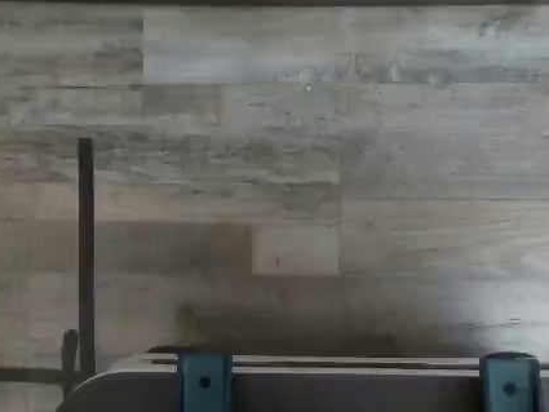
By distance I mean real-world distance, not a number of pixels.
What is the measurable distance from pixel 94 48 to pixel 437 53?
1.386 feet

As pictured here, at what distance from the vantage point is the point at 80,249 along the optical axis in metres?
0.962

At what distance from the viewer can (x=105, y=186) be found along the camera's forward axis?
0.965 metres

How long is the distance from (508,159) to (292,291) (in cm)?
30.6

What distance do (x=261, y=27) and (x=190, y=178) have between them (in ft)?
0.677

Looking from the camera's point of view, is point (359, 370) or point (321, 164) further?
point (321, 164)

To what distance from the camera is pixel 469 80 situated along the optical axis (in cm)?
95.5

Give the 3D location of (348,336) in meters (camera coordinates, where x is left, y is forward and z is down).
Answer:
(-0.090, 0.944, 0.158)

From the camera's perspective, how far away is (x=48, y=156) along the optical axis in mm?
969

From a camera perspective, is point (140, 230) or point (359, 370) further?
point (140, 230)

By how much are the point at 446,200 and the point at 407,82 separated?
15.2cm

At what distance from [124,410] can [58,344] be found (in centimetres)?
35.1

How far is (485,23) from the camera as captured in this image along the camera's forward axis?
0.958 m

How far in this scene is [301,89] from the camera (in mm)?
961

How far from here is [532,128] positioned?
0.950 metres

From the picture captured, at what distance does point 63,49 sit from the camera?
0.975 metres

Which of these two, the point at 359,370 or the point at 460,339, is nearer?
the point at 359,370

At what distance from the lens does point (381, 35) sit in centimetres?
96.1

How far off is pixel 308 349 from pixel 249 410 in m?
0.316

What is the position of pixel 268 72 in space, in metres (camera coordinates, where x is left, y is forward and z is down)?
(0.008, 0.963, -0.164)

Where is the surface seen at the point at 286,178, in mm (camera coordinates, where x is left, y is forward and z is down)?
(-14, 956, -33)
